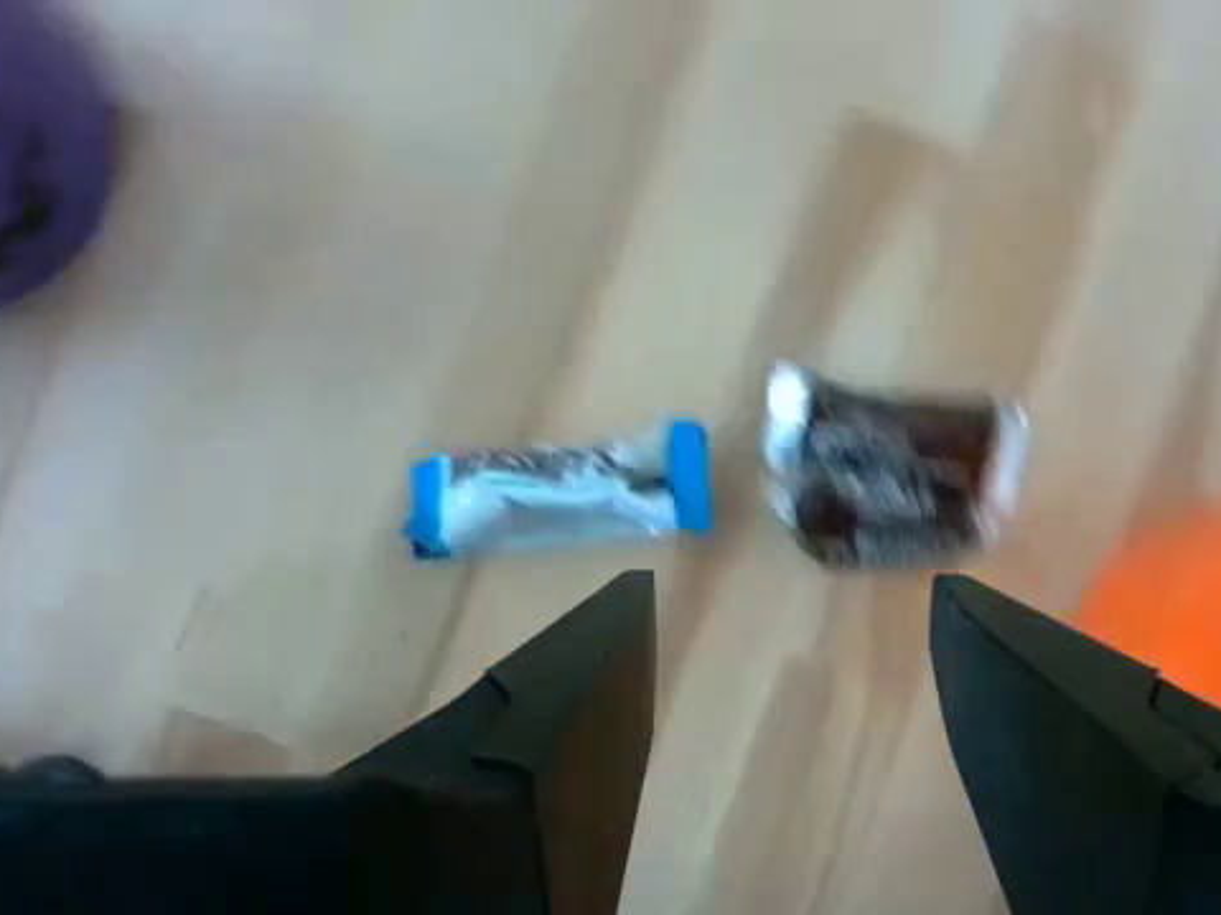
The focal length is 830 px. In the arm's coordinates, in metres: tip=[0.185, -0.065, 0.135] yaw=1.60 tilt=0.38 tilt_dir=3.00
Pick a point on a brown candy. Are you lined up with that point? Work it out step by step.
Brown candy: pixel (894, 474)
Where the gripper would land: (726, 540)
Error right in the image: about 0.049 m
Error up in the image: about 0.021 m
Image right, in the arm's axes = (cos(yaw), sin(yaw)) = (cos(1.60), sin(1.60)) = (-0.029, 1.000)
Image up, in the arm's axes = (-sin(yaw), cos(yaw)) = (-1.000, -0.029)
Move = error right * image right + error up * image up = 0.049 * (-0.029, 1.000) + 0.021 * (-1.000, -0.029) = (-0.022, 0.048) m
Target = tip + move = (0.185, -0.065) + (-0.022, 0.048) = (0.163, -0.017) m
Length of the move = sqrt((-0.022)^2 + 0.048^2) = 0.053 m
Lined up (within 0.02 m)? 0.053 >= 0.02, so no
